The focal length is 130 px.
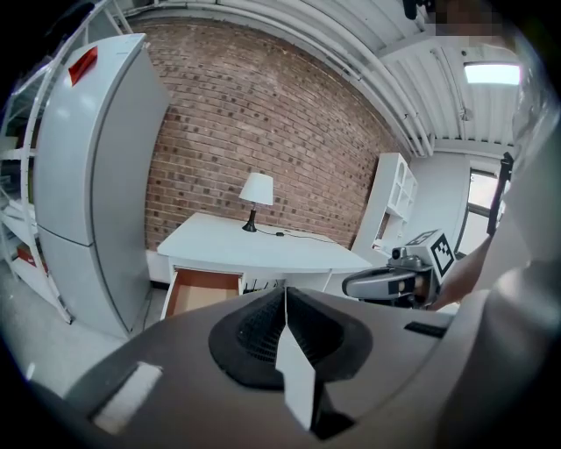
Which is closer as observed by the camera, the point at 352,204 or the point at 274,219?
the point at 274,219

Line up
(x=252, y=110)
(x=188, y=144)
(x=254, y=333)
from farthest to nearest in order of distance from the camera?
1. (x=252, y=110)
2. (x=188, y=144)
3. (x=254, y=333)

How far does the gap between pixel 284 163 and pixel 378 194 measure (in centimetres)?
120.0

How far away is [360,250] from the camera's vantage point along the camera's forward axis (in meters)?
1.488

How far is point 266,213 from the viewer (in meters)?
1.114

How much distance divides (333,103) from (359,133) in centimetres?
47.3

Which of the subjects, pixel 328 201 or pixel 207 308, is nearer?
pixel 207 308

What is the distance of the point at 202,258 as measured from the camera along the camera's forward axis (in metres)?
0.431

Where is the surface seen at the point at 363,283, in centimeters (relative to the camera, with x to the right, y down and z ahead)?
(11.2, 8.6, 15.8)

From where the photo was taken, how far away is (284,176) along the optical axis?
108.2 centimetres

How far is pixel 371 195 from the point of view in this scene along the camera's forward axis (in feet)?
4.811

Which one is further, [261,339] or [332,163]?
[332,163]

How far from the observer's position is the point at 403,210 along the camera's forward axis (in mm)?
1502

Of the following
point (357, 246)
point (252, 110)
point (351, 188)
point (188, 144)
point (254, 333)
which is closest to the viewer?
point (254, 333)

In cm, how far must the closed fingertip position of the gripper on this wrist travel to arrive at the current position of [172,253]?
48.9

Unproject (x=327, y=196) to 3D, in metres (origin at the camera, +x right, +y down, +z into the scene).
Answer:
(0.460, -0.262, 1.306)

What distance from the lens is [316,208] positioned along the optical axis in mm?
1297

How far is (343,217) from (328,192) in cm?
39.9

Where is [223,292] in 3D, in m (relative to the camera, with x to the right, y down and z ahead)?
(-0.294, 0.353, 0.587)

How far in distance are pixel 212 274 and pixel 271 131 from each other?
1058 mm

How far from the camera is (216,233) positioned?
26.20 inches

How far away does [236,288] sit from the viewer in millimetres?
624

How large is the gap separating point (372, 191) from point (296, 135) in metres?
1.156

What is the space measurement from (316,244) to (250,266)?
0.637m

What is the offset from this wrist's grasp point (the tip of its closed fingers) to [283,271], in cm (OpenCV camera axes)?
(-0.4, 15.9, 43.9)

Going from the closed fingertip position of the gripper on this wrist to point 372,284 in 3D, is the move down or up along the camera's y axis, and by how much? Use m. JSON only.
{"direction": "down", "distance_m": 0.033}

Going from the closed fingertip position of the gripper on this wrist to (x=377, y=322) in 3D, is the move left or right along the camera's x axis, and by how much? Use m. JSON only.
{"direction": "right", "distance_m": 0.035}
